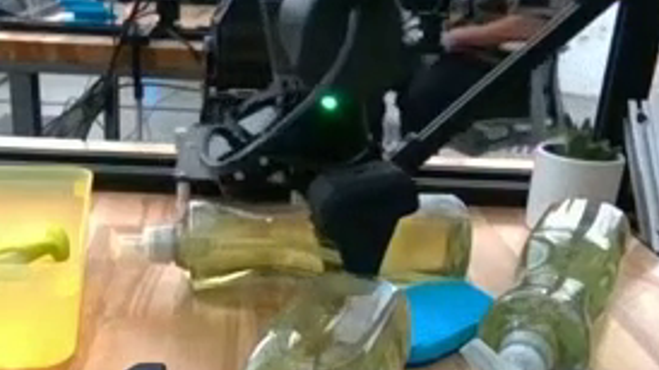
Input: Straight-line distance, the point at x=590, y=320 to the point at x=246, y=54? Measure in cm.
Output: about 37.2 cm
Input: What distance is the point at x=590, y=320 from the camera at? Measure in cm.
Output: about 48.7 cm
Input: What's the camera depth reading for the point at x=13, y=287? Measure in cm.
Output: about 44.0 cm
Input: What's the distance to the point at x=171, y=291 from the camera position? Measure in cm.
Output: about 57.0 cm
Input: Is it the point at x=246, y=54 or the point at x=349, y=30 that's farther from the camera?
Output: the point at x=246, y=54
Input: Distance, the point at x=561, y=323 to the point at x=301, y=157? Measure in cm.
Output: about 18.4 cm
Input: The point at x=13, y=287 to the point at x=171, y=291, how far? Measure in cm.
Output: about 14.7 cm
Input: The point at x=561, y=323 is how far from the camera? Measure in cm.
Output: about 45.1 cm
